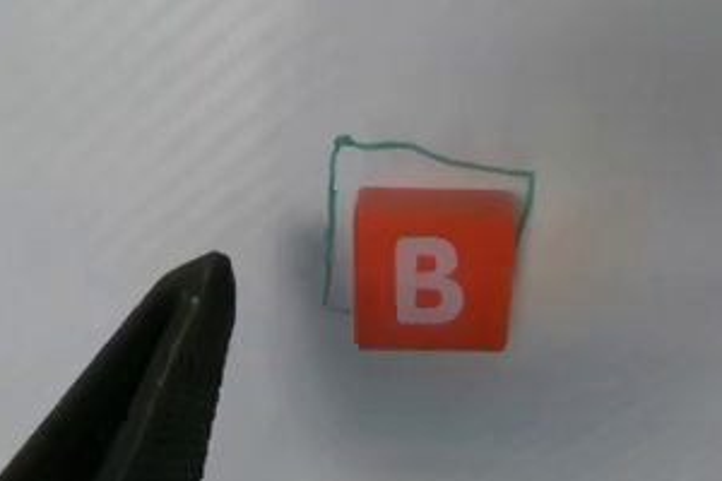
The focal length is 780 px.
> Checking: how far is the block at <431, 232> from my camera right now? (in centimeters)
14.4
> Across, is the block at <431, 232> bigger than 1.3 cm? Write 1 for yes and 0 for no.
1
